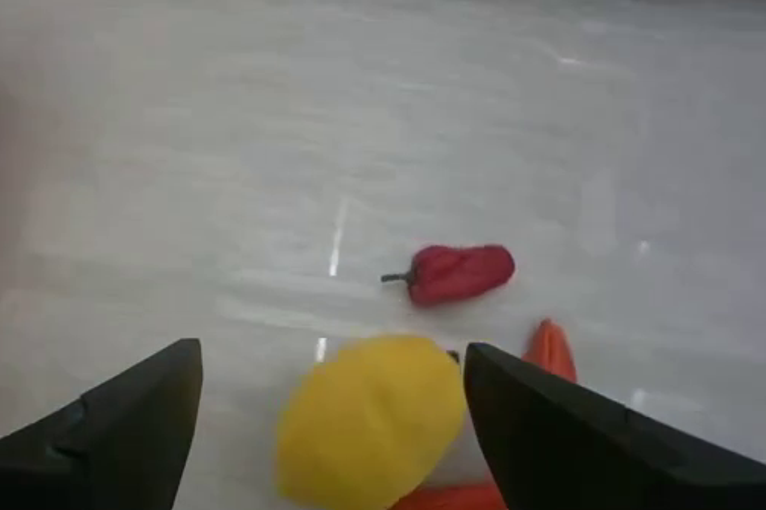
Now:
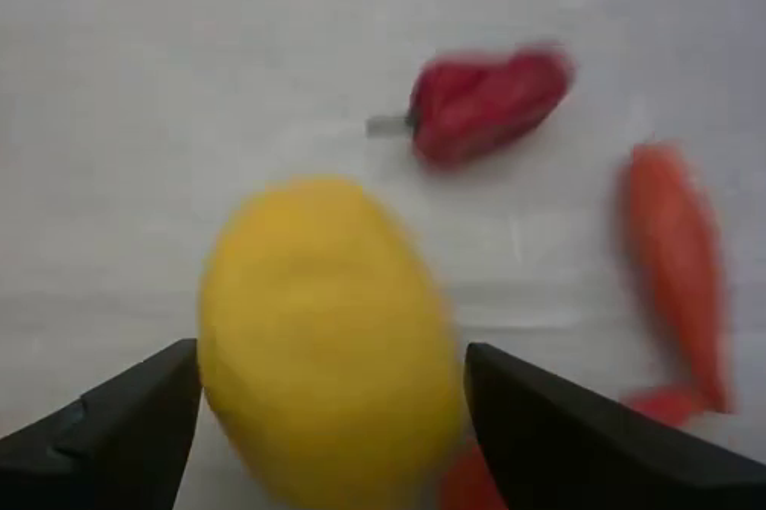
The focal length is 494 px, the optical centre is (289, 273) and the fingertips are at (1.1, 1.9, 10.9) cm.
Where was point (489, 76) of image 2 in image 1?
[462, 259]
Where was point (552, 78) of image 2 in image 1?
[501, 266]
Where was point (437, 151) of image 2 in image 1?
[420, 297]
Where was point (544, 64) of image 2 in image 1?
[498, 257]
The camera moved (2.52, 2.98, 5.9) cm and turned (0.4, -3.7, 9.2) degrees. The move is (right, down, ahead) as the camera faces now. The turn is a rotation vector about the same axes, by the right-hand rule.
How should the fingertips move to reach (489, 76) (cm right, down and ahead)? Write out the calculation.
In image 1: (462, 259)
Lens distortion: small
Corrected for the turn = (462, 259) rotated by (-0.4, 3.7, -9.2) degrees = (494, 231)
Parallax in y = 231 - 76 = 155 px
Pixels from centre = 231 - 273 = -42 px
Depth = (focal length * move down - pixels from centre * move ahead) / parallax = (494 * 2.98 - (-42) * 5.9) / 155 = (1472.12 - (-247.8)) / 155 = 1719.92 / 155 = 11.1 cm
Right of the camera = (x - centre x) * depth / focal length = (489 - 289) * 11.1 / 494 = 4.5 cm
Down from the camera = (y - centre y) * depth / focal length = (76 - 273) * 11.1 / 494 = -4.4 cm
Offset = (right, down, depth) - fingertips = (4.5, -4.4, 11.1) - (1.1, 1.9, 10.9) = (3.4, -6.3, 0.2) cm
Between the fingers? no
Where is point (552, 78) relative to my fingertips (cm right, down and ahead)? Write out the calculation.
In image 1: (501, 266)
Lens distortion: small
Corrected for the turn = (501, 266) rotated by (-0.4, 3.7, -9.2) degrees = (536, 232)
Parallax in y = 232 - 78 = 154 px
Pixels from centre = 232 - 273 = -41 px
Depth = (focal length * move down - pixels from centre * move ahead) / parallax = (494 * 2.98 - (-41) * 5.9) / 154 = (1472.12 - (-241.9)) / 154 = 1714.02 / 154 = 11.1 cm
Right of the camera = (x - centre x) * depth / focal length = (552 - 289) * 11.1 / 494 = 5.9 cm
Down from the camera = (y - centre y) * depth / focal length = (78 - 273) * 11.1 / 494 = -4.4 cm
Offset = (right, down, depth) - fingertips = (5.9, -4.4, 11.1) - (1.1, 1.9, 10.9) = (4.8, -6.3, 0.2) cm
Between the fingers? no
